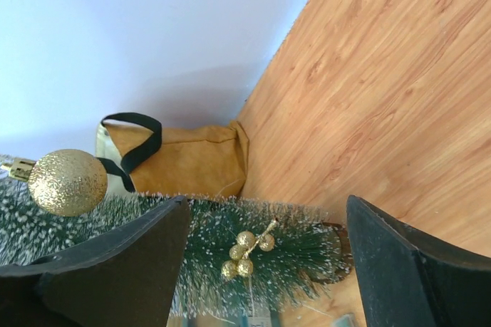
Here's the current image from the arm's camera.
### If I nudge the gold ornament sprig @ (237, 266) away from the tree @ (21, 233), which way does it travel in the photo, right or left?
right

### If the gold ornament sprig @ (237, 266) tows the tree @ (21, 233) behind it, which way is the pair heading in the image, left or right?
right

